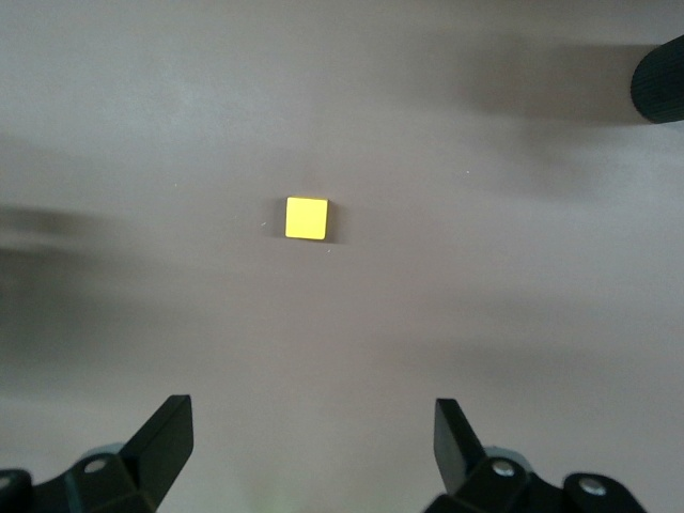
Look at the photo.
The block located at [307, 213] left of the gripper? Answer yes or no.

Yes.

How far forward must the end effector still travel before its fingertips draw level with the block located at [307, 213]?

It's 36.6cm.

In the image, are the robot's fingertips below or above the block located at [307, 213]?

In the image, the robot's fingertips are below the block located at [307, 213].

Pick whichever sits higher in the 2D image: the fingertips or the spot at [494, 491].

The fingertips are higher in the 2D image.

